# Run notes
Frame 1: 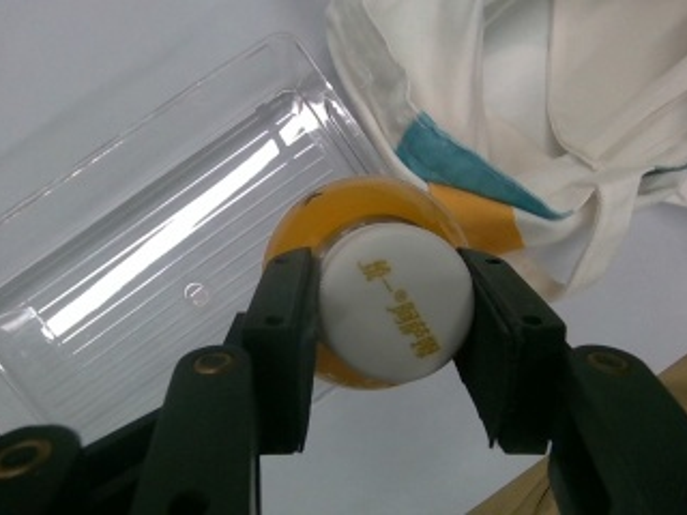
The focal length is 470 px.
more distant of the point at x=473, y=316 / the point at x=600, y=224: The point at x=600, y=224
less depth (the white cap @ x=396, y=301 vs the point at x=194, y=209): The white cap @ x=396, y=301
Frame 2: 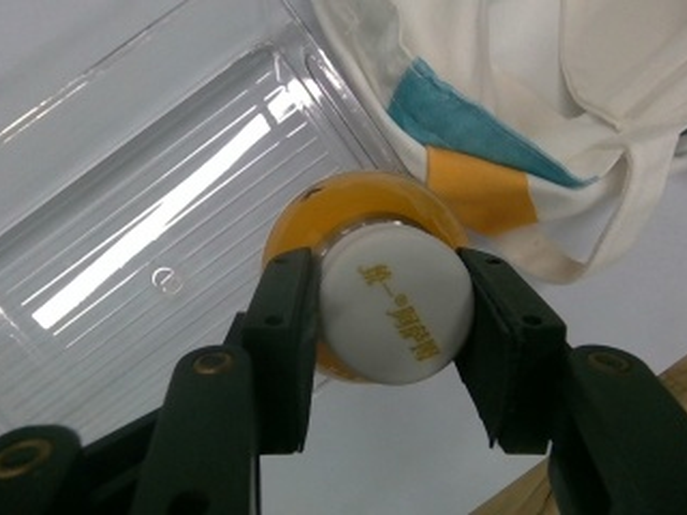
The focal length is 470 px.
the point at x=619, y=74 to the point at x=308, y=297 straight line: 262 millimetres
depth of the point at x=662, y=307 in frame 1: 325 millimetres
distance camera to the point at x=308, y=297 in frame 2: 87 millimetres
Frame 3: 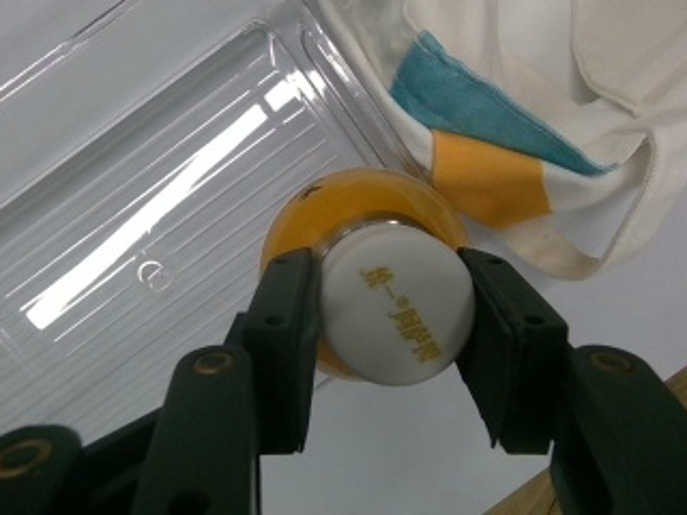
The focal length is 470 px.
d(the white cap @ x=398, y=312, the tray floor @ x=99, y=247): 203 millimetres
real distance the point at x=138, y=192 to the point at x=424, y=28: 164 millimetres
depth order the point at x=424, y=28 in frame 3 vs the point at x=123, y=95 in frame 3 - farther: The point at x=123, y=95 in frame 3
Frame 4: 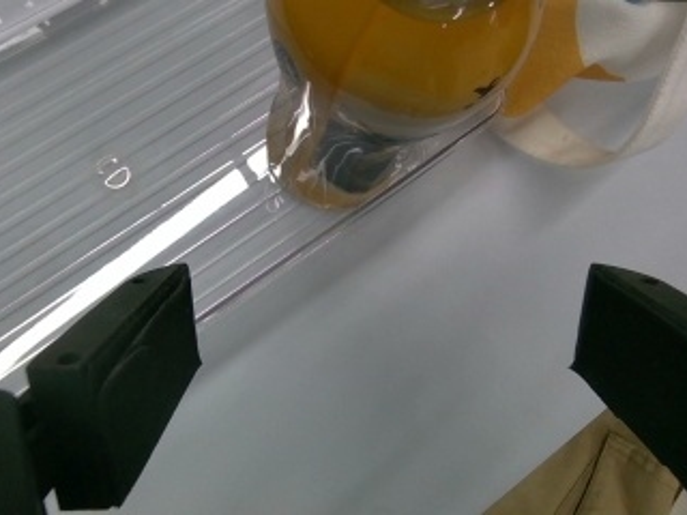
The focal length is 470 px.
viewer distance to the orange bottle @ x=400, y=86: 89 millimetres
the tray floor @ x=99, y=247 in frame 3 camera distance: 240 millimetres
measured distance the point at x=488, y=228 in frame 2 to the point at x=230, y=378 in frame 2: 190 millimetres
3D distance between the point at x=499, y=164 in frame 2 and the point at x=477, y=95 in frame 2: 39 millimetres
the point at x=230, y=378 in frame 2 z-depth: 68 millimetres
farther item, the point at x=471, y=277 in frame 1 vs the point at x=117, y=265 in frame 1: The point at x=117, y=265 in frame 1
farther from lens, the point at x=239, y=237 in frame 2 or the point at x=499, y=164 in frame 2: The point at x=239, y=237 in frame 2
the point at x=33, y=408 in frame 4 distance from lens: 62 millimetres
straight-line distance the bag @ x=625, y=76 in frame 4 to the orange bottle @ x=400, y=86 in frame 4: 155 millimetres
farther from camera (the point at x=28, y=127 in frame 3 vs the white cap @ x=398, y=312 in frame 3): The point at x=28, y=127 in frame 3
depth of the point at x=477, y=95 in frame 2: 206 millimetres
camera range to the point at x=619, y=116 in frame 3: 211 millimetres
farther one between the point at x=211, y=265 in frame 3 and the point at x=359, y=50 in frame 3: The point at x=211, y=265 in frame 3
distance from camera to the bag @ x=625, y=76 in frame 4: 193 millimetres
